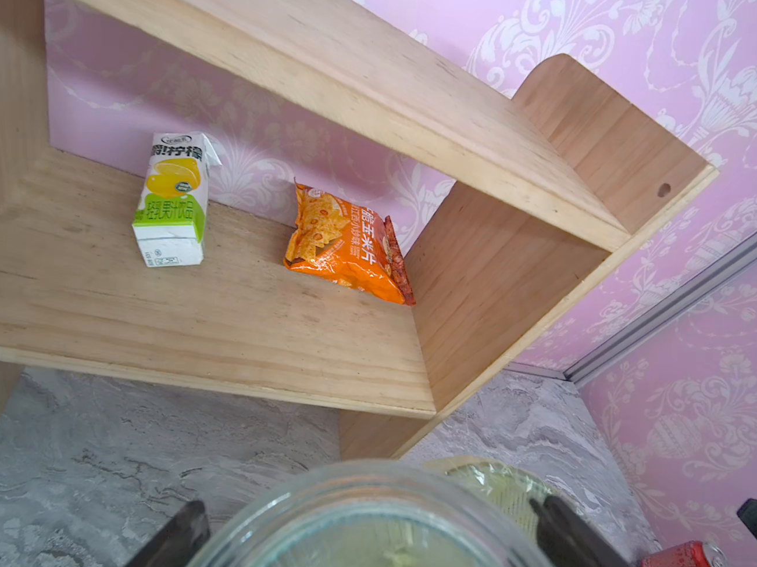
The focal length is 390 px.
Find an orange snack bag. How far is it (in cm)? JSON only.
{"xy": [342, 247], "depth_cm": 39.1}
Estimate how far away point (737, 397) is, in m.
0.723
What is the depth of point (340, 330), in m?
0.381
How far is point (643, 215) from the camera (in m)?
0.239
